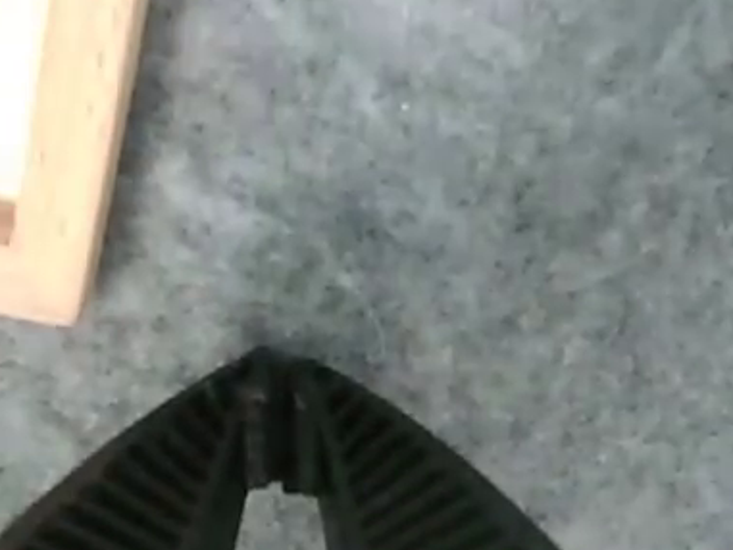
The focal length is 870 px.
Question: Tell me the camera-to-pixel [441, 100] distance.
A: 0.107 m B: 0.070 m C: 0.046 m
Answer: A

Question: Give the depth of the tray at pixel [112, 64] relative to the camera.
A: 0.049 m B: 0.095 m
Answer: B

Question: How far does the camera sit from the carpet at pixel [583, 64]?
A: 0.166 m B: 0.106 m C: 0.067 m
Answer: B

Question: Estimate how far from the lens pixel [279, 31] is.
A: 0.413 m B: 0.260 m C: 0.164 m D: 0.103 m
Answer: D

